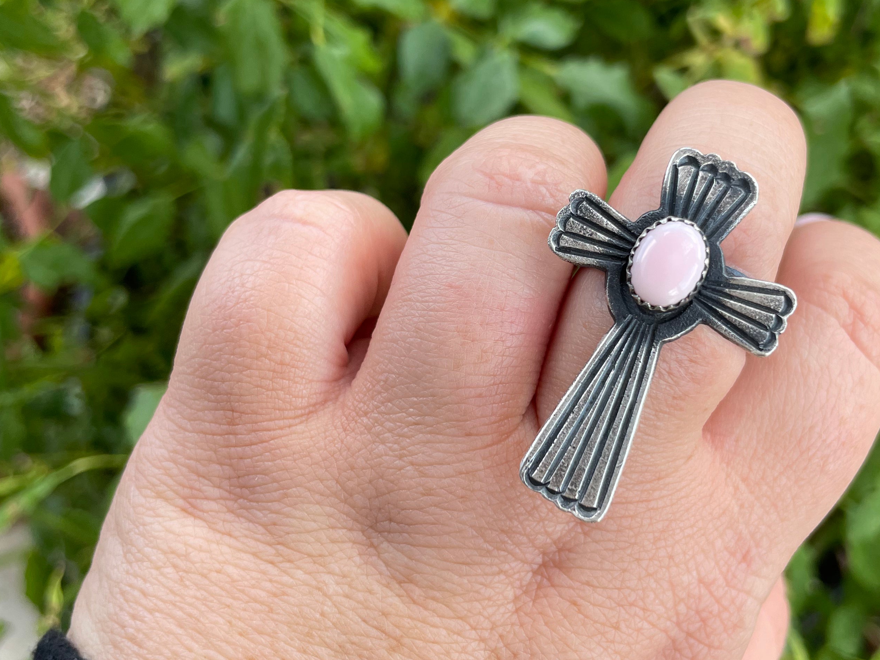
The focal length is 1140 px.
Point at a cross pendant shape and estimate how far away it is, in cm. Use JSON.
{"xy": [647, 317], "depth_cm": 12.8}
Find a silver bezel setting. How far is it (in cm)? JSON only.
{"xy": [695, 287], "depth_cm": 12.5}
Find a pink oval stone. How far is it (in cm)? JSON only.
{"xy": [668, 263], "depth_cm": 12.2}
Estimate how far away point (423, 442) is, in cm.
13.6
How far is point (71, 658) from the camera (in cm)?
13.6
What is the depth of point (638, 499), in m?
0.137
